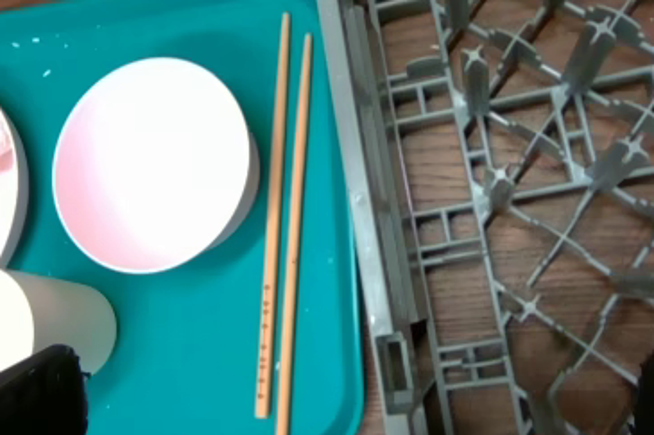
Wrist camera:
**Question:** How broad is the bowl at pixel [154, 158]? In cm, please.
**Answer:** It measures about 11.7 centimetres.

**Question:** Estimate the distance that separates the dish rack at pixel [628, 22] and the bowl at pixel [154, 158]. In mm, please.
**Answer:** I'd say 278 millimetres.

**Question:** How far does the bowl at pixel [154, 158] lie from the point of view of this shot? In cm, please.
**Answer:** Roughly 35.9 centimetres.

